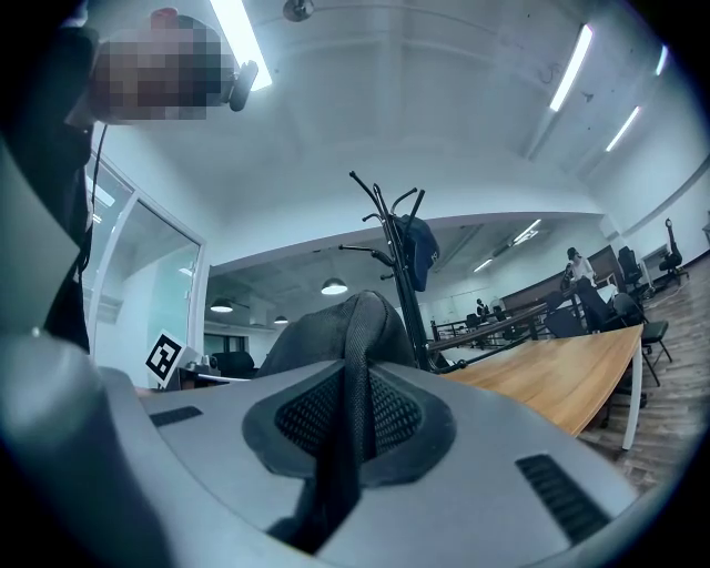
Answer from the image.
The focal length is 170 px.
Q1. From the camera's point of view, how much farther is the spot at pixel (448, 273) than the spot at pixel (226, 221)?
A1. 3.86 m

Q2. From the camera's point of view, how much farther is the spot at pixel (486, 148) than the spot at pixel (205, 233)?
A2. 0.43 m

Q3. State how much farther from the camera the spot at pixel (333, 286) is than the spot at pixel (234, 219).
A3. 1.20 m

